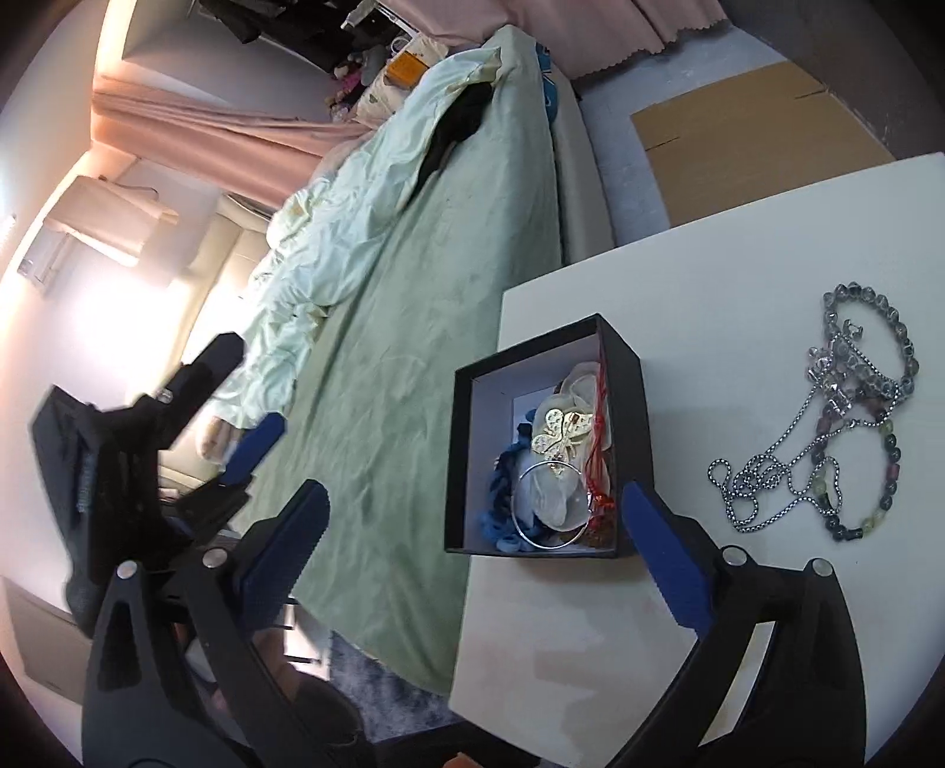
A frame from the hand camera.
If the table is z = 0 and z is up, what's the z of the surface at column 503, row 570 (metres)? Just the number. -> 0.000
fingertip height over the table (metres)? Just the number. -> 0.108
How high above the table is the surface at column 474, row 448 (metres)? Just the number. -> 0.043
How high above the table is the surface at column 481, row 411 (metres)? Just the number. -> 0.037
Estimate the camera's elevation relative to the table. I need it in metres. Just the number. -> 0.203
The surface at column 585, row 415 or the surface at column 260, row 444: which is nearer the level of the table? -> surface at column 585, row 415
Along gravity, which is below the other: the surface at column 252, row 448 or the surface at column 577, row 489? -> surface at column 577, row 489
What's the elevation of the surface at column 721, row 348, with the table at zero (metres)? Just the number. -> 0.000
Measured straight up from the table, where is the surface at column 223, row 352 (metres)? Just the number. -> 0.201
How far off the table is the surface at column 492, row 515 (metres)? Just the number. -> 0.032
